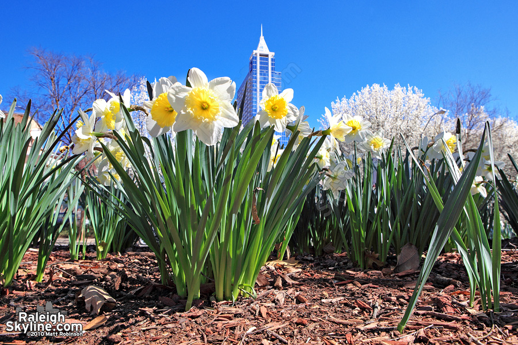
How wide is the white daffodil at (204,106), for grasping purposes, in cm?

10.1 cm

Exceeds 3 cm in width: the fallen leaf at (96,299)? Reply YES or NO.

YES

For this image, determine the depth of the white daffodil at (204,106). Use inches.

19.1 in

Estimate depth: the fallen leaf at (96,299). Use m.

0.552 m

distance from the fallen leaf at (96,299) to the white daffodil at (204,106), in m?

0.331 m

